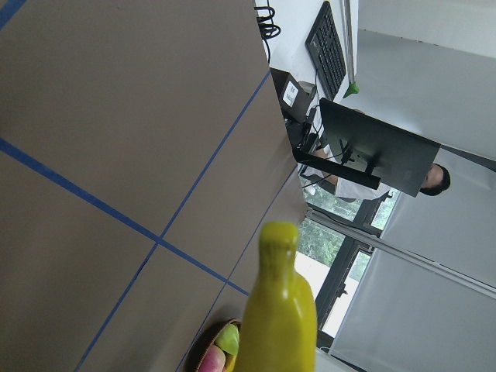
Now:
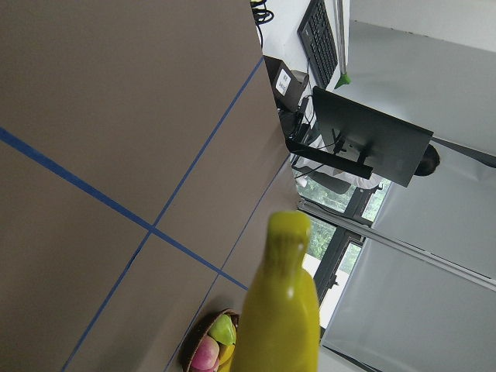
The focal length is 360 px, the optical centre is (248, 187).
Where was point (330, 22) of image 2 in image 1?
[338, 34]
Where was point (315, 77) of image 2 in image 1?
[323, 88]
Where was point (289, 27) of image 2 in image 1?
[296, 39]
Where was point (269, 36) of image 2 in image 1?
[276, 49]
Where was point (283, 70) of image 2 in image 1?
[290, 83]
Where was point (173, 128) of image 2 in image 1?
[180, 142]
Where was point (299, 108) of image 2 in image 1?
[307, 119]
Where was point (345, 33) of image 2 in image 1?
[353, 44]
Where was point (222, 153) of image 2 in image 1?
[228, 165]
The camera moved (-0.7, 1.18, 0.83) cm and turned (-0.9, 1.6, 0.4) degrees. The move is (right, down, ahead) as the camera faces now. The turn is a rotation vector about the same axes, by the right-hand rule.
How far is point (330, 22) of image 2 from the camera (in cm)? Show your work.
Match in image 1: (338, 34)
Lens distortion: small
Corrected for the turn = (338, 34) rotated by (0.9, -1.6, -0.4) degrees = (327, 28)
Disparity in y = 28 - 22 = 6 px, too small to triangulate
Estimated depth ≈ 122.0 cm
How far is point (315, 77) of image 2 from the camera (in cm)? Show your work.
Match in image 1: (323, 88)
Lens distortion: small
Corrected for the turn = (323, 88) rotated by (0.9, -1.6, -0.4) degrees = (312, 82)
Disparity in y = 82 - 77 = 5 px, too small to triangulate
Estimated depth ≈ 127.6 cm
